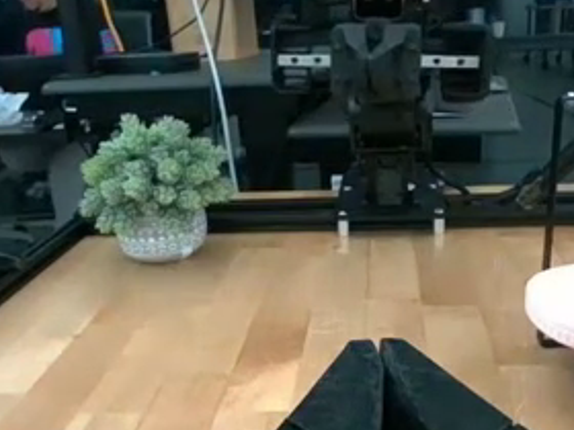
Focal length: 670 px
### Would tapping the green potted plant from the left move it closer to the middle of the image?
yes

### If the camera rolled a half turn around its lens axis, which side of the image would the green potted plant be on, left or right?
right

